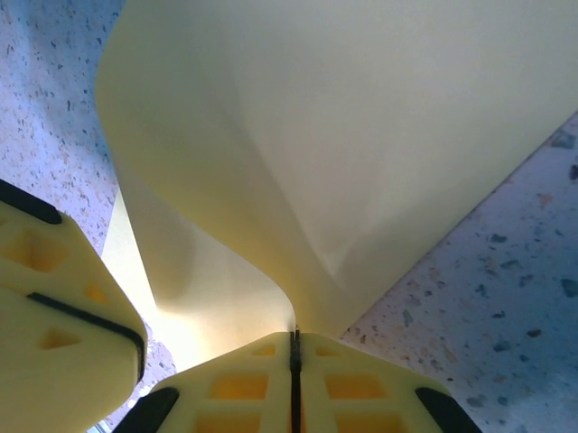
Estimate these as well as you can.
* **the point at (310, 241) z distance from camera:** 3.6 in
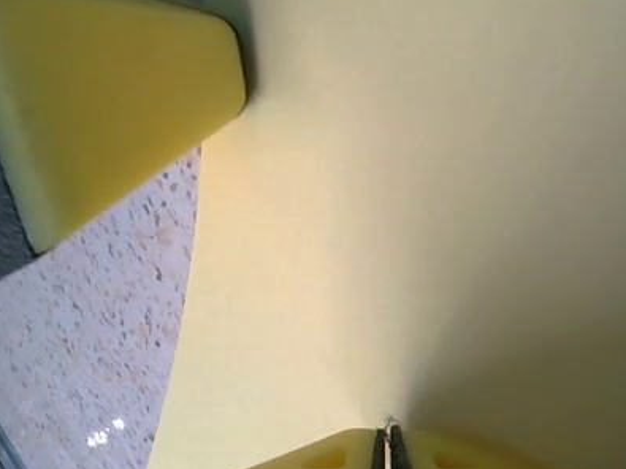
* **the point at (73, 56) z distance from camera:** 3.1 in
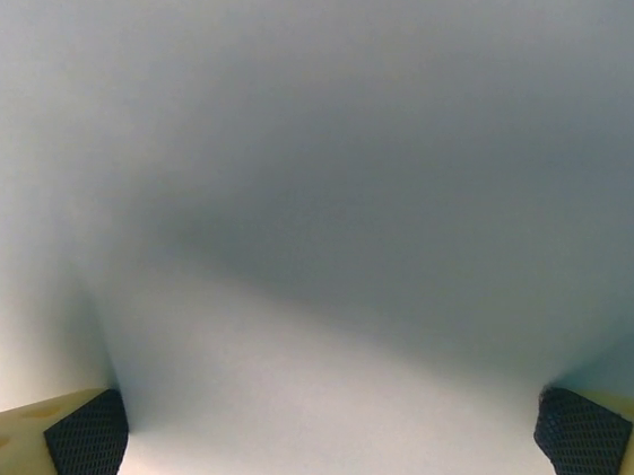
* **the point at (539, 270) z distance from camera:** 3.1 in
